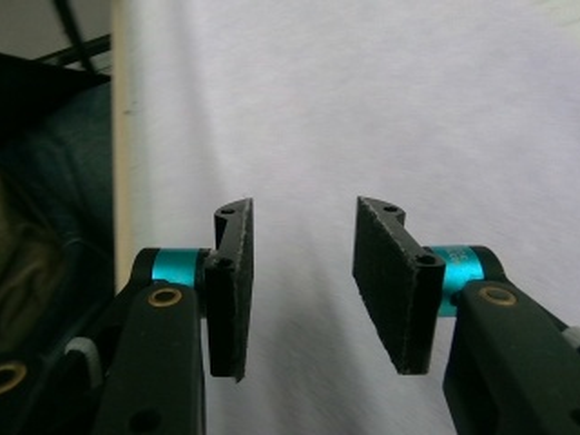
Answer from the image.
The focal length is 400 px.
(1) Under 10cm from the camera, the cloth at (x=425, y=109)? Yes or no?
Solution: No
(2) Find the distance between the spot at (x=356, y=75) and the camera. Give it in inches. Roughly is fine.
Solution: ~8in
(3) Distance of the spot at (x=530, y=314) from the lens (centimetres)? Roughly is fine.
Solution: ~7cm
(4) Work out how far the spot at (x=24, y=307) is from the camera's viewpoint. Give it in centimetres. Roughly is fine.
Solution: ~26cm
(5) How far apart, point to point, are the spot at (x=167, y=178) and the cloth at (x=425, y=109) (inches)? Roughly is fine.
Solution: ~5in
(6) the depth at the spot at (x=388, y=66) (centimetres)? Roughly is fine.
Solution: ~19cm
